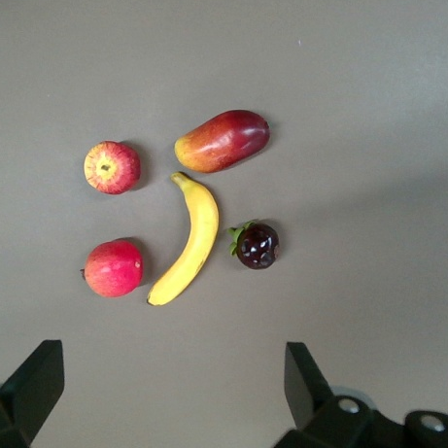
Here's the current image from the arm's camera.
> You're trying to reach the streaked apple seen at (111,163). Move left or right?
left
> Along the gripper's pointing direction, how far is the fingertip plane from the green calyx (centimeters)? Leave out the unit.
35.9
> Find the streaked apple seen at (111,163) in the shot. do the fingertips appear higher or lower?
lower
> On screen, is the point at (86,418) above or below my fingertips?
below
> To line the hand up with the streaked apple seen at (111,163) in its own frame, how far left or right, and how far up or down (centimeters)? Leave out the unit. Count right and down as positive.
(-9.9, -10.4)
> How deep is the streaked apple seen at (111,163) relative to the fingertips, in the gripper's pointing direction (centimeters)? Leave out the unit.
32.2
